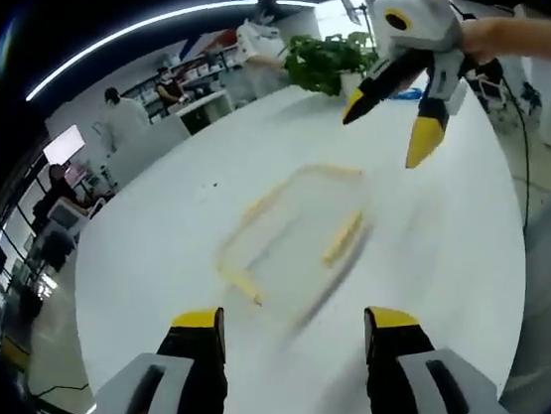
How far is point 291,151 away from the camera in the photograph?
18.80 inches

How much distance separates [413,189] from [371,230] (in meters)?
0.112

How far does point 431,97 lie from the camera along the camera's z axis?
0.126 metres

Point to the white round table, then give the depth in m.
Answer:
(157, 239), 0.384 m

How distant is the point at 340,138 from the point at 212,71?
478.7 centimetres

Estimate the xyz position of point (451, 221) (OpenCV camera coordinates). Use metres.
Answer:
(0.236, 0.019, 0.211)

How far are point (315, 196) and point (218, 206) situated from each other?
18.5 cm

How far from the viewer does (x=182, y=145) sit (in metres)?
0.886

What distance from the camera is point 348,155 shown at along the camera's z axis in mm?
397

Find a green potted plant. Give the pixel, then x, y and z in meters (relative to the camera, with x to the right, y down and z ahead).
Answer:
(329,64), at (0.161, -0.461, 0.547)

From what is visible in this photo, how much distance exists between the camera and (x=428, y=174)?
0.951ft

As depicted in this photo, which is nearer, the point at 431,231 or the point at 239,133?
the point at 431,231

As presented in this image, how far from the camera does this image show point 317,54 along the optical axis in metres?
0.537

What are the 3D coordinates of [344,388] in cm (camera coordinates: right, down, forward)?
(5.7, 16.3, 12.8)

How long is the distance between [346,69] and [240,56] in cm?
104.2

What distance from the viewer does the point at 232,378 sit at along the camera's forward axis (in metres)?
0.162

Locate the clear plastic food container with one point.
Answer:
(292, 238)

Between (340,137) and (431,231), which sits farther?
(340,137)

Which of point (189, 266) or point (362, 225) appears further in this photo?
point (189, 266)

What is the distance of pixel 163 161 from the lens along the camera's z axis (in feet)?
2.671
